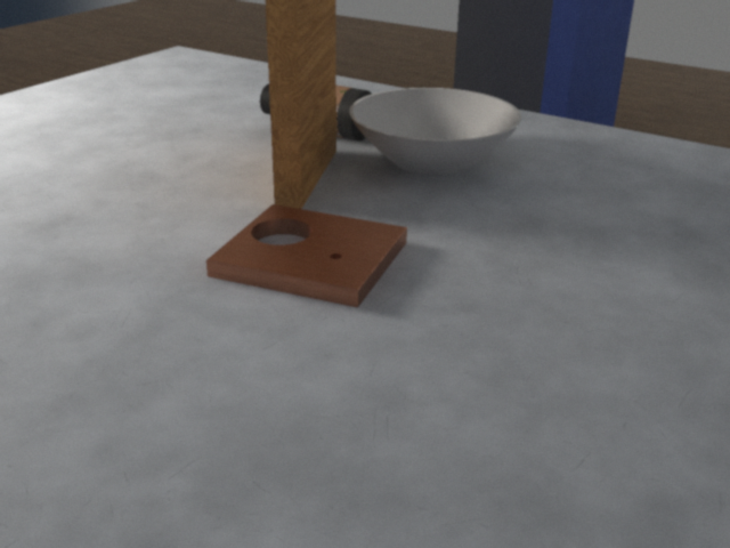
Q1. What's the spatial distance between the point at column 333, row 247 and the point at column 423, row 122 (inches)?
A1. 10 inches

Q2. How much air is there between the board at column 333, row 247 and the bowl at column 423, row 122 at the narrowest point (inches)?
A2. 4 inches

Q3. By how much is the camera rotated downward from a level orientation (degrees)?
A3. 29 deg

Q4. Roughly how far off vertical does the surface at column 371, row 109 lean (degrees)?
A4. 35 deg

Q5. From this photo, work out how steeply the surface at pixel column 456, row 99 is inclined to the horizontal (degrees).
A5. 57 deg

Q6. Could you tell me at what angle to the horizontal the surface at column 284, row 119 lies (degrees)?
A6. 90 deg

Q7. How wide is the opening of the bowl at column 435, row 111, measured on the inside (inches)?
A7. 6 inches

